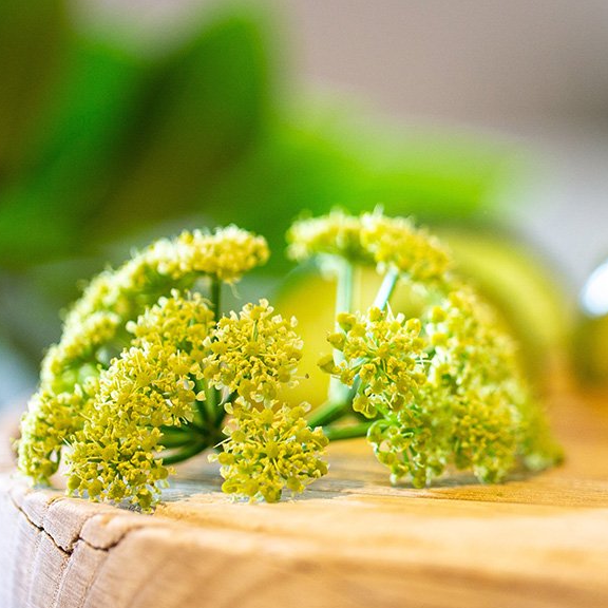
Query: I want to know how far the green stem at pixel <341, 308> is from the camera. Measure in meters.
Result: I'd estimate 0.275 meters.
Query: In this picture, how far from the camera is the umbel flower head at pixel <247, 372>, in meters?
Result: 0.242 meters.
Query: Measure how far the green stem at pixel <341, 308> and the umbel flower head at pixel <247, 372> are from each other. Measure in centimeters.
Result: Somewhere around 3.5 centimeters.
